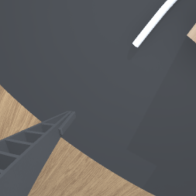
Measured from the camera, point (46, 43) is 21.1 cm away.
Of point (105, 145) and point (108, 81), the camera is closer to point (108, 81).
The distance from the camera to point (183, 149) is 21.6 cm.
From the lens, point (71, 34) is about 19.9 cm away.
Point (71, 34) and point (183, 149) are 17.5 cm apart.
